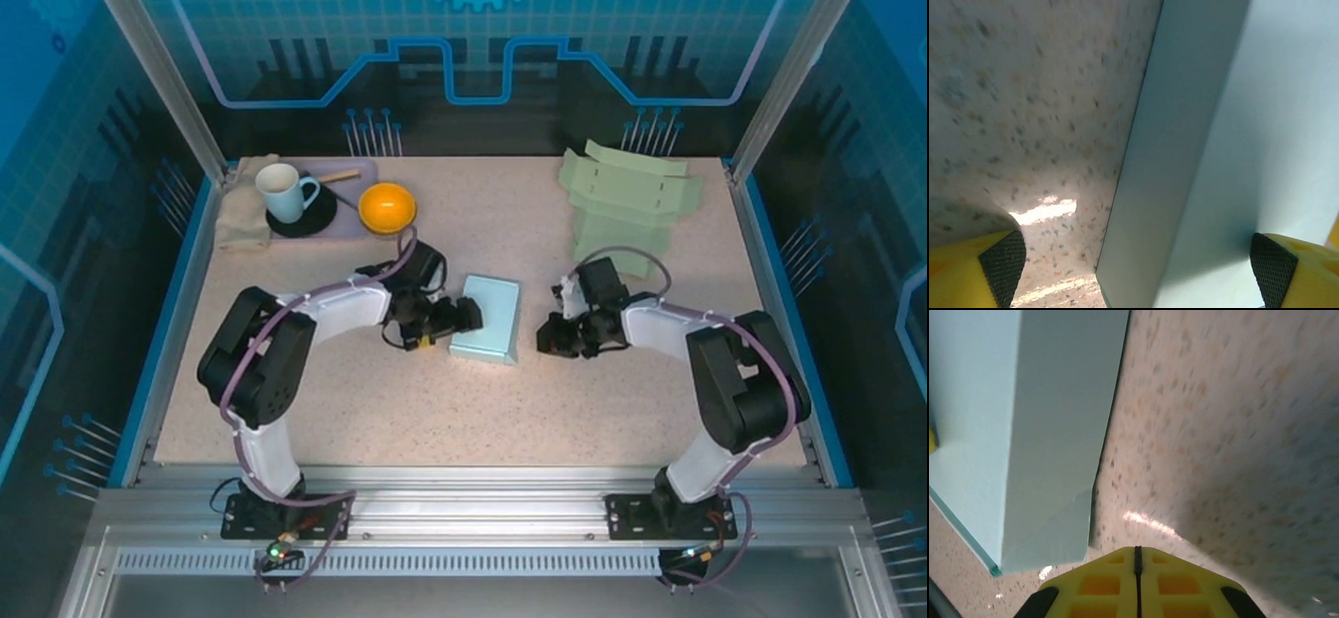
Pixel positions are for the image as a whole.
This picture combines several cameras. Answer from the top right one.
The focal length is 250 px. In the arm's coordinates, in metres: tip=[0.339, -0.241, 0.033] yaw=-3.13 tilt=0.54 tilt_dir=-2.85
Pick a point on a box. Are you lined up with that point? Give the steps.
Box: at (1185, 147)
Spot straight below the gripper: (1137, 245)
Offset right in the picture ≈ 0.009 m
Offset up in the picture ≈ 0.040 m
Picture right, in the arm's axes = (cos(yaw), sin(yaw)) = (cos(-3.13), sin(-3.13)) = (-1.000, -0.012)
Picture up, in the arm's axes = (-sin(yaw), cos(yaw)) = (0.012, -1.000)
Move = offset right × picture right + offset up × picture up = 0.009 × (-1.000, -0.012) + 0.040 × (0.012, -1.000) = (-0.009, -0.040) m
Goal = tip + move = (0.339, -0.241) + (-0.009, -0.040) = (0.330, -0.281) m
Distance to move = √((-0.009)² + (-0.040)²) = 0.041 m
Lined up (within 0.02 m)? 0.041 ≥ 0.02, so no
